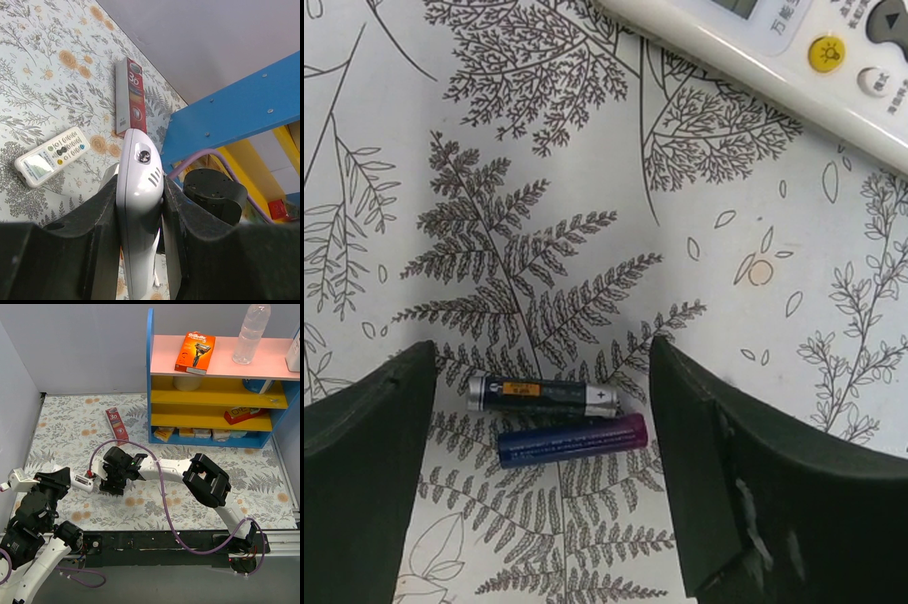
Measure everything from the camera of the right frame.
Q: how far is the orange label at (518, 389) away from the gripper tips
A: Around 1.2 centimetres, I'd say.
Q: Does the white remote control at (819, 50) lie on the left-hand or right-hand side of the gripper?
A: Right, I think.
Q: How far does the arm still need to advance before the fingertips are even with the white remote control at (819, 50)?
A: Still 3.8 centimetres.
